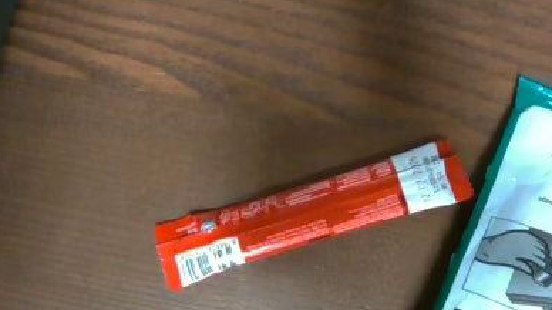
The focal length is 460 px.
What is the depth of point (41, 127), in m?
0.237
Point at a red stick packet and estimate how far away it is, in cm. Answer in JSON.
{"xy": [211, 241], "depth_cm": 22.5}
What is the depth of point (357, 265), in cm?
23.4
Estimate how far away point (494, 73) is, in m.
0.246
